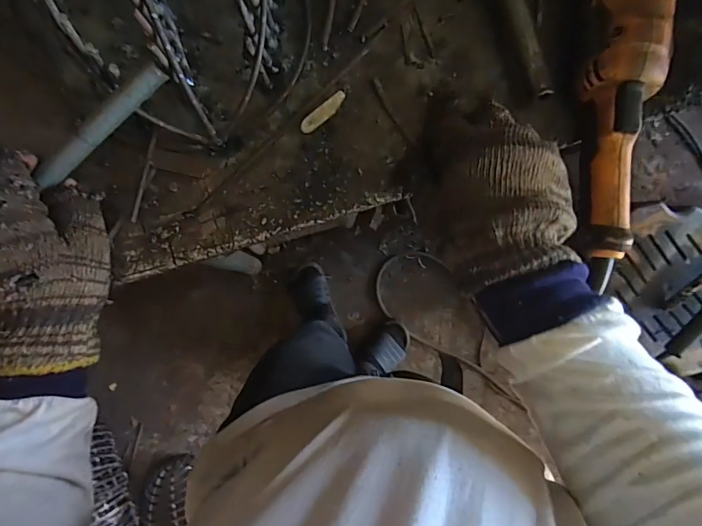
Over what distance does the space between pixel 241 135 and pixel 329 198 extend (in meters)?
0.093

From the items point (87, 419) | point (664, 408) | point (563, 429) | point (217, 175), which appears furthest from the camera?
point (217, 175)

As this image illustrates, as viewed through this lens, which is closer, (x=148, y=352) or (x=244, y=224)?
(x=244, y=224)

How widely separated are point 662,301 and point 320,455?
0.849 metres

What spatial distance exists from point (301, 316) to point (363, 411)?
0.938 m

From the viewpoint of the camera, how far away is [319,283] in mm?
1241

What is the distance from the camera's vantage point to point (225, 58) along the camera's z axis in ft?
1.250

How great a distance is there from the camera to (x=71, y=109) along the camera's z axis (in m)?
0.366

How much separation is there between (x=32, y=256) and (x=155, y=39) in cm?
17.1

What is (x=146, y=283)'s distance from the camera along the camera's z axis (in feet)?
4.078

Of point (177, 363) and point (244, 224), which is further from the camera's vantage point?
point (177, 363)

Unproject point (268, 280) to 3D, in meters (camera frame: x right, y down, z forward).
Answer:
(-0.237, 0.049, 1.258)

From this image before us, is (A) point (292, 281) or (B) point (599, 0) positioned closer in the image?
(B) point (599, 0)

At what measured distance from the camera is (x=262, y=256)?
1.264 meters

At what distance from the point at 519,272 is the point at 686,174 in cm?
138.4

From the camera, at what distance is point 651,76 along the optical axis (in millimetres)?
328

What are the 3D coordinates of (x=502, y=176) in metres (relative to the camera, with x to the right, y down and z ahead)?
(0.101, -0.059, 0.298)

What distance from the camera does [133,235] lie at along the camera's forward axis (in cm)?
36.5

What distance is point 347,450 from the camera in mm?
267

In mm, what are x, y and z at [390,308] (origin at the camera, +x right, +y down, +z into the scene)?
(113, 129, 1283)

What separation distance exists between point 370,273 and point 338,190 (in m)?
0.919

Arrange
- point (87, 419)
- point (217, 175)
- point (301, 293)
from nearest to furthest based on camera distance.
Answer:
point (87, 419), point (217, 175), point (301, 293)

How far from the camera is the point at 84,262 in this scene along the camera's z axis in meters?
0.319
